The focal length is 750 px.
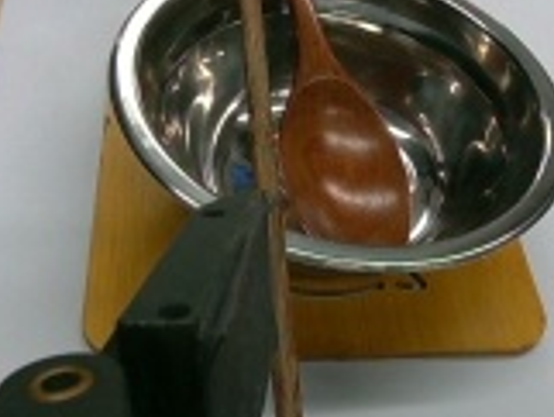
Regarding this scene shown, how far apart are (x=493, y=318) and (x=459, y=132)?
0.066 m

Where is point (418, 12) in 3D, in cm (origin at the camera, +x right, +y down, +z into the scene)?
(5.1, -7.0, 26.2)

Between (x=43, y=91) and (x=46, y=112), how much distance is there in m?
0.011

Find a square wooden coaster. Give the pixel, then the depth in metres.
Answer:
(411,311), 0.229 metres

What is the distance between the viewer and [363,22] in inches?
10.54

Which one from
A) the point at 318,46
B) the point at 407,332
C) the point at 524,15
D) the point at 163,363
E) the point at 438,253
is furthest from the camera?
the point at 524,15

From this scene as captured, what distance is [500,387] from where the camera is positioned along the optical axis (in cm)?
21.9

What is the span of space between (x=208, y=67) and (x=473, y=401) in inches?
5.37

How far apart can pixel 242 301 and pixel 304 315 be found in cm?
14.2

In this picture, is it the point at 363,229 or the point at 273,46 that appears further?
the point at 273,46

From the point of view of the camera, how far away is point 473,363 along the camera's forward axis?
223 millimetres

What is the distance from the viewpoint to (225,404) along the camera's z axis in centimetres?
7.7

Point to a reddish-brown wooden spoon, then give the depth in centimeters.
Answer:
(332, 143), 23.6 centimeters

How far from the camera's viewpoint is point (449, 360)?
8.76 inches

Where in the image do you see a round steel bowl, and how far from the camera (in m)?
(480,125), 0.247 m

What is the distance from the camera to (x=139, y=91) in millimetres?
211

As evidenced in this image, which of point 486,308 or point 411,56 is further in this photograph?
point 411,56

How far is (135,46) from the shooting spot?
0.222 meters

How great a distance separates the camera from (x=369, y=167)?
235 mm

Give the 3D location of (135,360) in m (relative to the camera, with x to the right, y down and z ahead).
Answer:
(-0.013, 0.014, 0.073)
